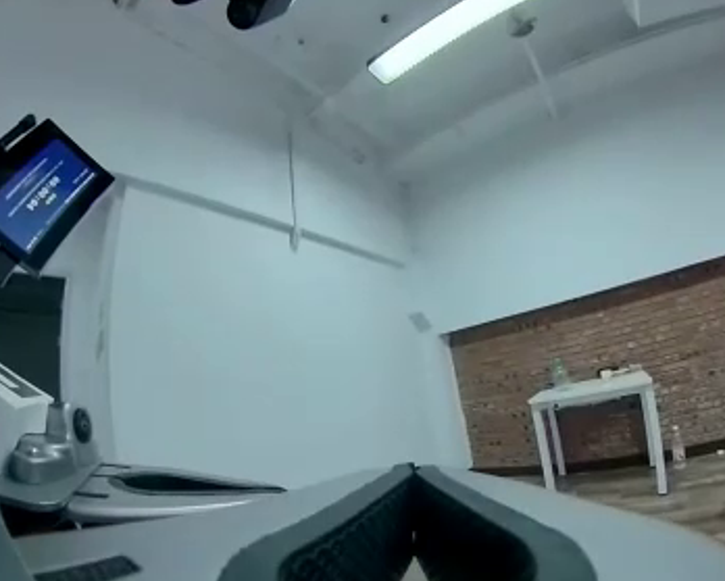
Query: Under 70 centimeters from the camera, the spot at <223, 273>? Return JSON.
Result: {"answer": false}
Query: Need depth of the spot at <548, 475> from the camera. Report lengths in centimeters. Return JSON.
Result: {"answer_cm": 168.0}
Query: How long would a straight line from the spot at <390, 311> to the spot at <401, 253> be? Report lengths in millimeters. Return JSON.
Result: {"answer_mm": 656}
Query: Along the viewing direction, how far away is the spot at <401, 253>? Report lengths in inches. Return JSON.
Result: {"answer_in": 119.4}
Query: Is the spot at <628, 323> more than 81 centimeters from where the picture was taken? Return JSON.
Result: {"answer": true}
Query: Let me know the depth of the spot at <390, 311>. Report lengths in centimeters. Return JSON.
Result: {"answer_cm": 268.9}
